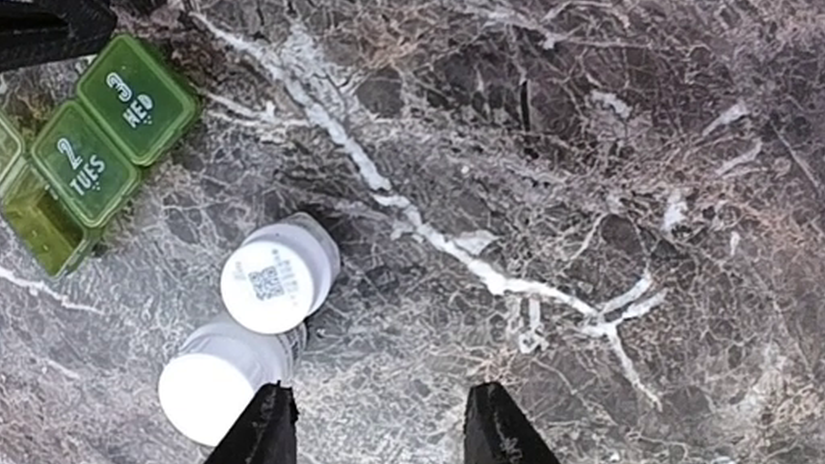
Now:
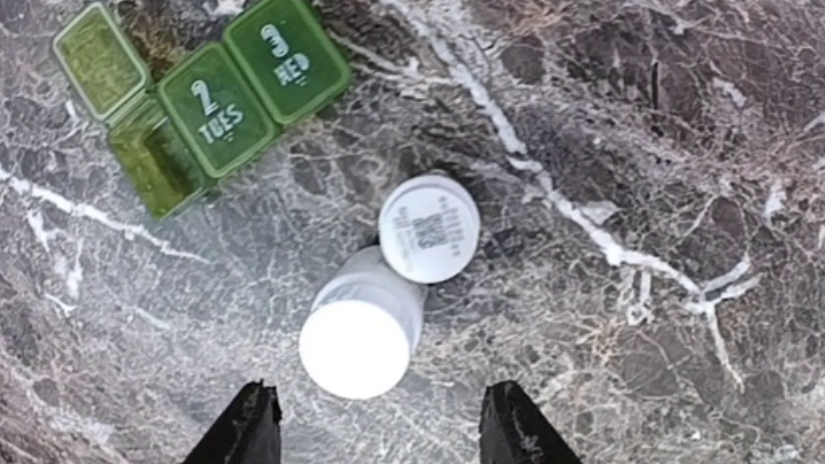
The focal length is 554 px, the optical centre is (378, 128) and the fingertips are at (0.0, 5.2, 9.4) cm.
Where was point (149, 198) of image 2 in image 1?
[45, 258]
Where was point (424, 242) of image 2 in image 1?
[262, 294]
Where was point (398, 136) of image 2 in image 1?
[261, 181]
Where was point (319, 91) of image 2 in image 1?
[165, 126]
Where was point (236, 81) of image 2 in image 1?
[93, 132]
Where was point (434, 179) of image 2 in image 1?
[280, 228]
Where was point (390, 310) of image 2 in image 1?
[237, 363]
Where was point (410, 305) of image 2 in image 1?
[268, 355]
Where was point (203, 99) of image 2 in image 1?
[69, 154]
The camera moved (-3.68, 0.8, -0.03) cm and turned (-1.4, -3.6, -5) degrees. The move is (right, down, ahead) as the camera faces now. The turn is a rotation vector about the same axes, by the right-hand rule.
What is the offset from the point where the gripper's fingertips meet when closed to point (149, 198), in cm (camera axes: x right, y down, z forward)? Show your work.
In image 1: (45, 258)
Lens distortion: too large to triangulate
Depth by eye ≈ 18.3 cm
Right of the camera ≈ -8.1 cm
Down from the camera ≈ 2.5 cm
From the fingertips = (right, down, depth) - fingertips = (-8.1, 2.5, 18.3) - (0.0, 5.2, 9.4) = (-8.1, -2.7, 8.9) cm
If I closed now, would that point be between the fingertips? no
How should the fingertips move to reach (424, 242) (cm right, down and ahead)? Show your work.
In image 1: (262, 294)
Lens distortion: small
With the camera's turn undone = (262, 294) rotated by (1.4, 3.6, 5) degrees = (285, 268)
Parallax in x = 285 - 424 = -139 px
Pixels from centre = 285 - 378 = -93 px
Depth = (focal length * move right - pixels from centre * move ahead) / parallax = (554 * (-3.68) - (-93) * (-0.03)) / (-139) = (-2038.72 - 2.79) / (-139) = -2041.51 / (-139) = 14.7 cm
Right of the camera = (x - centre x) * depth / focal length = (424 - 378) * 14.7 / 554 = 1.2 cm
Down from the camera = (y - centre y) * depth / focal length = (242 - 128) * 14.7 / 554 = 3.0 cm
From the fingertips = (right, down, depth) - fingertips = (1.2, 3.0, 14.7) - (0.0, 5.2, 9.4) = (1.2, -2.2, 5.3) cm
If I closed now, would that point be between the fingertips? no
